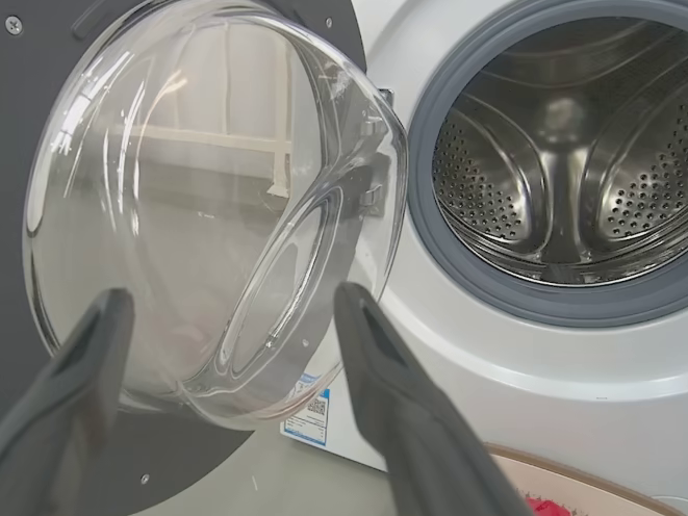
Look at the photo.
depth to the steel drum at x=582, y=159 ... 86.6 centimetres
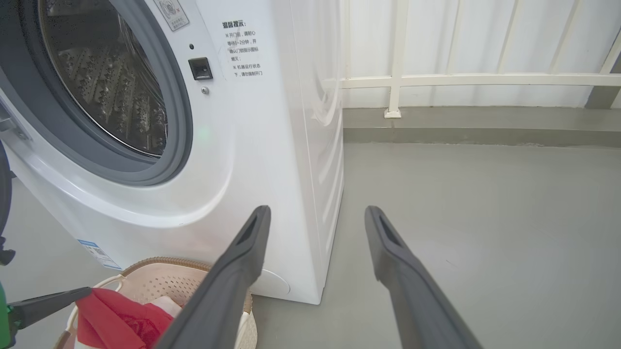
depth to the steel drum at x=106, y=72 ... 51.7 centimetres
